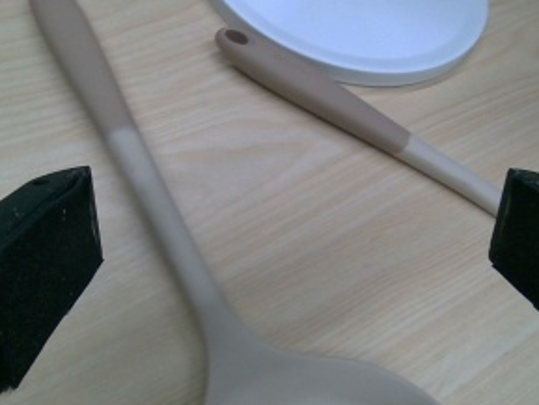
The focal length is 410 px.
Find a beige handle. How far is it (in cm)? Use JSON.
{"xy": [273, 66], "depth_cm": 21.7}
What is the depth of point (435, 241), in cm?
20.4
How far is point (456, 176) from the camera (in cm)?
21.5
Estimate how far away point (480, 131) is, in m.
0.244
